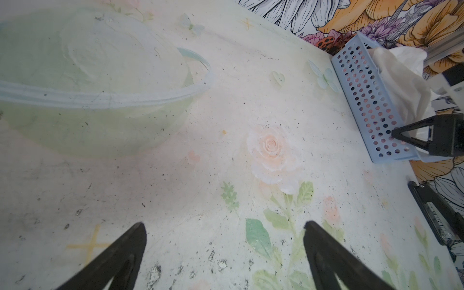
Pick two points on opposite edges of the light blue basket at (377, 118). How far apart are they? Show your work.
True size ≈ 32.4 cm
Opposite edges: (351, 39), (393, 161)
Apparent size = sqrt((393 - 351)^2 + (161 - 39)^2) = 129 px
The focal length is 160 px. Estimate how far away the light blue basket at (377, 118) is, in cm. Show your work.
Distance from the camera = focal length * true size / apparent size = 160 * 32.4 / 129 = 40.2 cm
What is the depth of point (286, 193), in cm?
25.0
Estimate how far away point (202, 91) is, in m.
0.246
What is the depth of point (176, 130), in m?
0.207
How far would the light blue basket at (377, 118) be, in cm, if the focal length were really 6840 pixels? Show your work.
Distance from the camera = focal length * true size / apparent size = 6840 * 32.4 / 129 = 1718.0 cm
